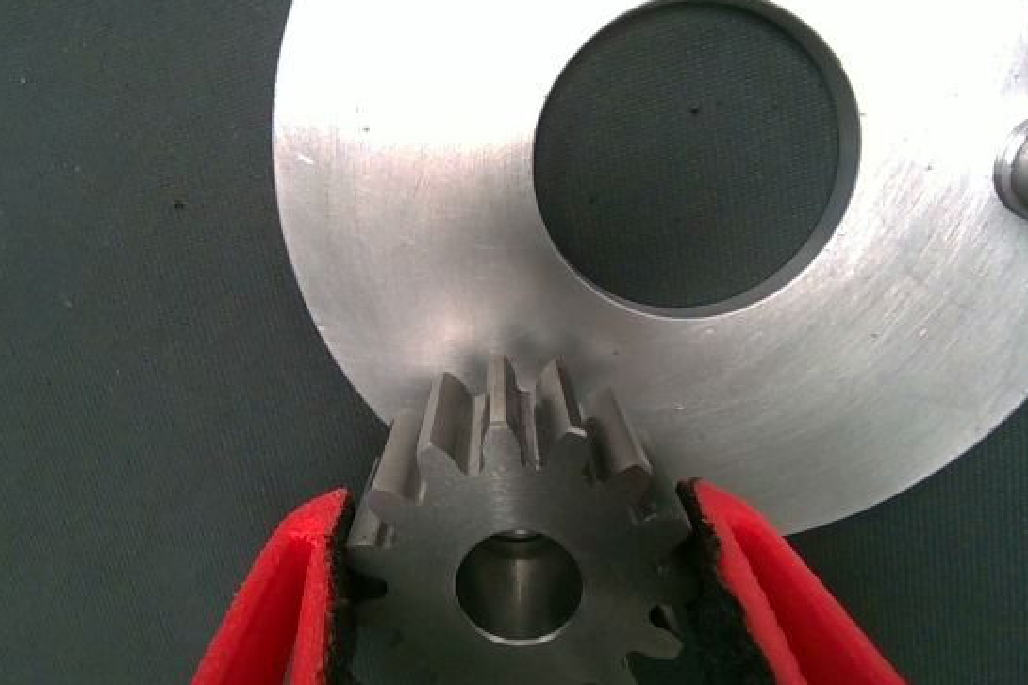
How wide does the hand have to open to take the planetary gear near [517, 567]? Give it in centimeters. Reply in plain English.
The estimated width of the planetary gear near [517, 567] is 3.8 centimeters.

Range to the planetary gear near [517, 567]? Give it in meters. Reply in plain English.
The planetary gear near [517, 567] has a depth from the camera of 0.093 meters.

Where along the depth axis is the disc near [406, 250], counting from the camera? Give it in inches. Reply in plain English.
The disc near [406, 250] has a depth from the camera of 4.8 inches.

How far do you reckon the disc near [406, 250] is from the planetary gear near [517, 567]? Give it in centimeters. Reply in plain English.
The direct distance between the disc near [406, 250] and the planetary gear near [517, 567] works out to 5.5 centimeters.

